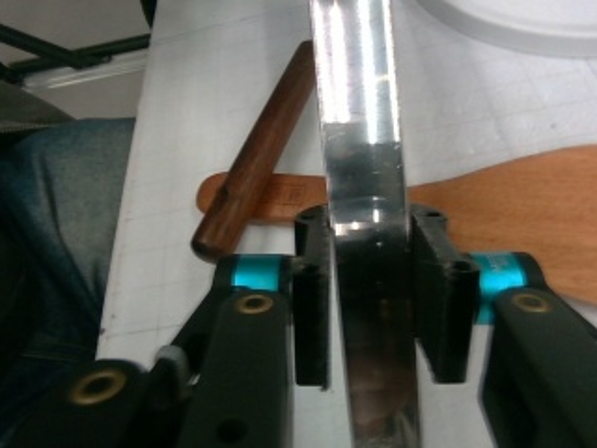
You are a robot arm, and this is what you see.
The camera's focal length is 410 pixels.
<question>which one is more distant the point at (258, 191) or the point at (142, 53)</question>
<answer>The point at (142, 53).</answer>
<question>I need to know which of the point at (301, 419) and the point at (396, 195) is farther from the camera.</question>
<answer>The point at (301, 419).</answer>
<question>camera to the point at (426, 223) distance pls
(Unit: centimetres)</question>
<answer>9.1 cm.</answer>
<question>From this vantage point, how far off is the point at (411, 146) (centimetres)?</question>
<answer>19.3 cm.</answer>
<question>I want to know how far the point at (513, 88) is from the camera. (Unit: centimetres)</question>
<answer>19.7 cm.</answer>
